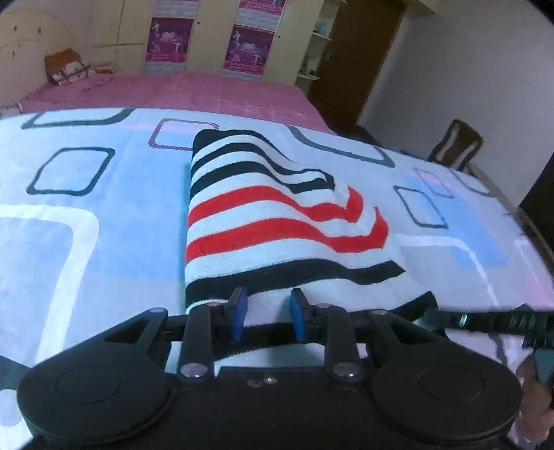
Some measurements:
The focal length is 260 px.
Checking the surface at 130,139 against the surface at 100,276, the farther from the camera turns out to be the surface at 130,139.
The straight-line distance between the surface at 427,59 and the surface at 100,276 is 328.3 cm.
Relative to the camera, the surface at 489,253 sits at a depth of 38.9 cm.
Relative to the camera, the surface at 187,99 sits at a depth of 104.4 cm.
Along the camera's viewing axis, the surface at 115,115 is 33.1 cm out.
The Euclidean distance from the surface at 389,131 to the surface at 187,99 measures 254.0 cm.
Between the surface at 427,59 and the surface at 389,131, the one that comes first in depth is the surface at 427,59.
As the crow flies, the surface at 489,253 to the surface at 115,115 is 73.3 cm.
